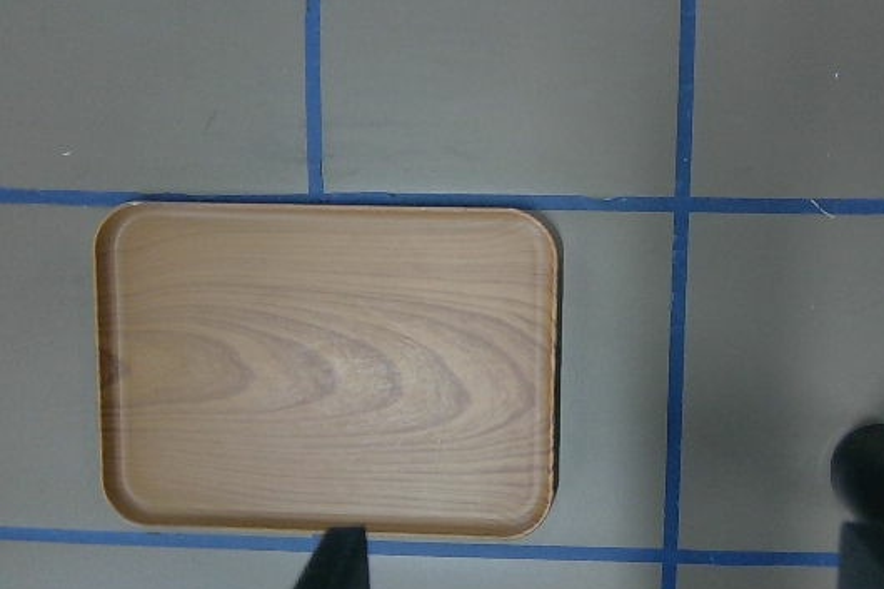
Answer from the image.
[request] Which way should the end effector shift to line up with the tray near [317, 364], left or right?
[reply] Left, that's it.
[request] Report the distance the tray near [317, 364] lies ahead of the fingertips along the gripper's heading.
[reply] Looks like 36.4 centimetres.
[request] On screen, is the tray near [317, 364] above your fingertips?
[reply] Yes.
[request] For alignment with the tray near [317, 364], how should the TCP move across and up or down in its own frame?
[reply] Shift 16.6 centimetres left and 5.1 centimetres down.
